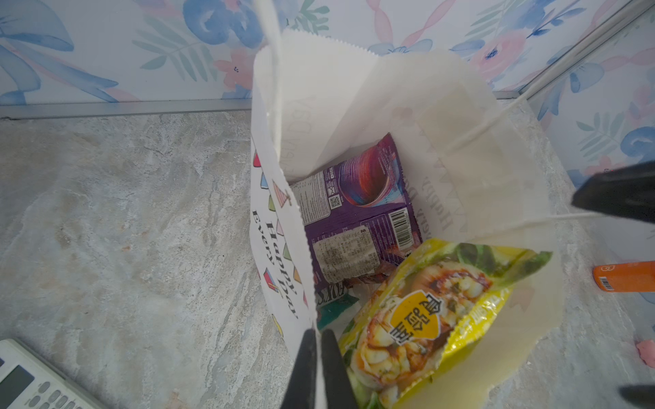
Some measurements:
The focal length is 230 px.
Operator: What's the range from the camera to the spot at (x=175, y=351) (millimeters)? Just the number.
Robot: 284
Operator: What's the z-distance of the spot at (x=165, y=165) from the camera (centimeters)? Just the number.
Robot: 34.8
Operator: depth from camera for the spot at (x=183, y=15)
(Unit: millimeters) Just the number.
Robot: 299
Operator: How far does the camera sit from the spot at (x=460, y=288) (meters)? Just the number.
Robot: 0.124
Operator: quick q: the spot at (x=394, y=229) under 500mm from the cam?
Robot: Yes.
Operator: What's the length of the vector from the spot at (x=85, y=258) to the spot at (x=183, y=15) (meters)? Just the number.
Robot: 0.317
